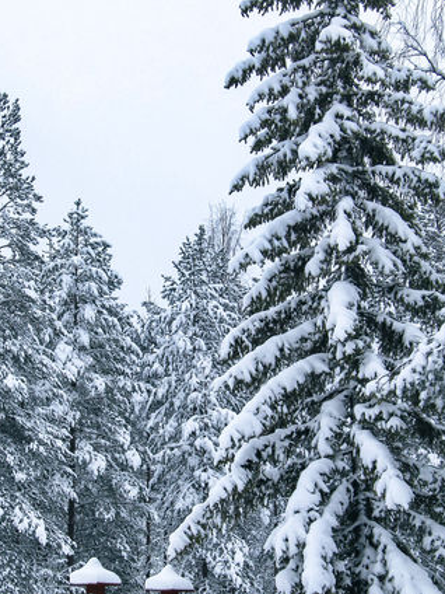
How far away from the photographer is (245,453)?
1025cm

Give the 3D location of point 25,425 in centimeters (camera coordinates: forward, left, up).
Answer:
(2338, 486, -316)

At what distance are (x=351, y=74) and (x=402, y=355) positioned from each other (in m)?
3.27

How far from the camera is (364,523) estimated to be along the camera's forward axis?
9.87 meters

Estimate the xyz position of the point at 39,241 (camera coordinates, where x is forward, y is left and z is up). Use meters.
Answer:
(24.94, 4.82, 1.46)

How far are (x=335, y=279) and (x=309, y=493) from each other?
7.90ft

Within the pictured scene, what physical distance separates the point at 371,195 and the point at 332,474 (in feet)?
10.6

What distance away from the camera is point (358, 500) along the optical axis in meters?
10.1

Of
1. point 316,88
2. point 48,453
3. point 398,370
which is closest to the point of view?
point 398,370

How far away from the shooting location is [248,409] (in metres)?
10.1

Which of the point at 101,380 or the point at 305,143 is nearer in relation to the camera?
the point at 305,143

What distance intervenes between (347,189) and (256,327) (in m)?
1.85

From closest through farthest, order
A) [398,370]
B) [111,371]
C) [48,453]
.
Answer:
[398,370] < [48,453] < [111,371]

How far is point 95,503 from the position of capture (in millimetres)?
28379

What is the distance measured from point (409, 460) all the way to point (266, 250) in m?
2.72

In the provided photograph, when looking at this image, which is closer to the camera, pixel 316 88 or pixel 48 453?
pixel 316 88

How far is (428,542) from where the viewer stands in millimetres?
9674

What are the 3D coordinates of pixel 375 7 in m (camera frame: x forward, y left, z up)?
(11.20, -1.79, 3.38)

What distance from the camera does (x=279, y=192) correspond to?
11.2 meters

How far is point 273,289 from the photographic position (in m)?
11.0

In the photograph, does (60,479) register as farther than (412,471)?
Yes

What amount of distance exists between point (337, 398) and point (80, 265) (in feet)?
60.7

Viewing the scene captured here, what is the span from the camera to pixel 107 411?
94.3 feet
